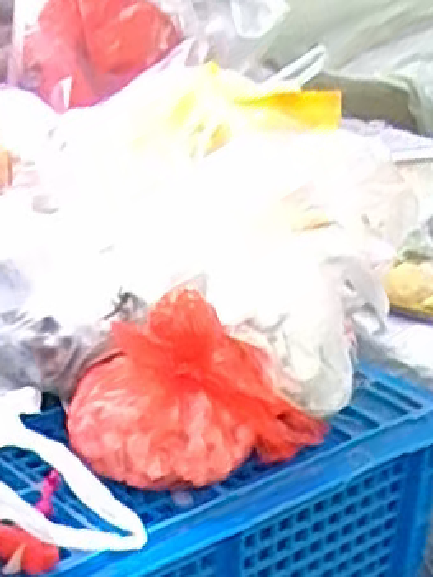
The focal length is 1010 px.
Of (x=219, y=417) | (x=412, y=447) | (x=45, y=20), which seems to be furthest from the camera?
(x=45, y=20)

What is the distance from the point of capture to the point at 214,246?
2.484 ft

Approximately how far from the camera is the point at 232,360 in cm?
70.0

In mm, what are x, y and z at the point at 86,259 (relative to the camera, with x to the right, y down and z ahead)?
(-90, -20, 697)

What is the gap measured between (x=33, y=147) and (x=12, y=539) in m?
0.640

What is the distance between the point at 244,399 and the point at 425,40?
124.8cm

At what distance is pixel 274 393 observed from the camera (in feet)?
2.242

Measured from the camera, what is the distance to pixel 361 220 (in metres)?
0.782

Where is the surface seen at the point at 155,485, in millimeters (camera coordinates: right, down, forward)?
(-39, 125, 633)

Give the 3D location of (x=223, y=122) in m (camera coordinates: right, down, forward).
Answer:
(0.005, -0.131, 0.815)

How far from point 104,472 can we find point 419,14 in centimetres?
136.8

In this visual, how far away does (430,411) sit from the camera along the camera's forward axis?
75.4 centimetres

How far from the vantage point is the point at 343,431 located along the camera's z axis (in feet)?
2.395

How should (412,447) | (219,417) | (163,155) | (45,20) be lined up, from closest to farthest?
(219,417) → (412,447) → (163,155) → (45,20)

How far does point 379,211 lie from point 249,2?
621 mm

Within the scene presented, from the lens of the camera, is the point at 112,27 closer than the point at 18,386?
No

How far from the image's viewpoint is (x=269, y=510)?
26.01 inches

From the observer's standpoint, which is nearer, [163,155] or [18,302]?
[18,302]

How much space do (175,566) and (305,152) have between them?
306 millimetres

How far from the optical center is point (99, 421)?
630mm

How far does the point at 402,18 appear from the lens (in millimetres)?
1792

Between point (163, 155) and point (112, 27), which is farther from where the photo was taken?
point (112, 27)

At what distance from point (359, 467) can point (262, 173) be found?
225 mm
